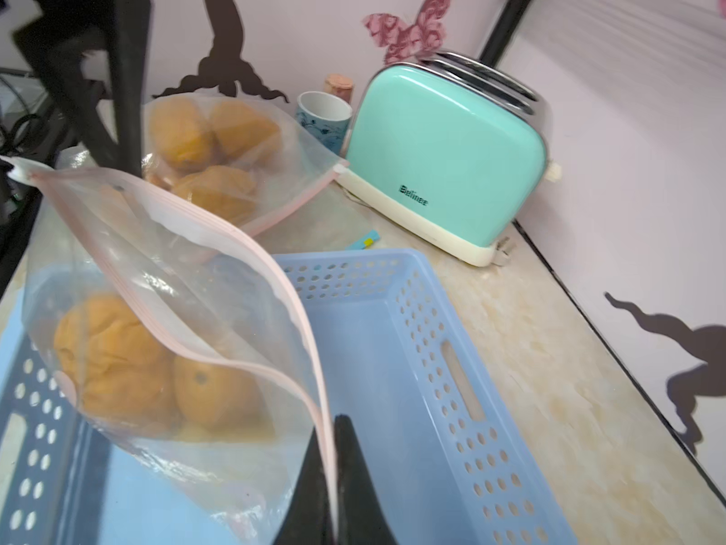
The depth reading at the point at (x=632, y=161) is 18.2 inches.
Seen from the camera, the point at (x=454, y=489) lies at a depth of 11.2 inches.
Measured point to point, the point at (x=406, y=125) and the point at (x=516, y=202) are 6.4 inches apart.
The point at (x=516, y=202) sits 15.6 inches from the camera.
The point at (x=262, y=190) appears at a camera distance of 12.4 inches.
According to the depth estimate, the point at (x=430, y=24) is 22.7 inches from the camera.
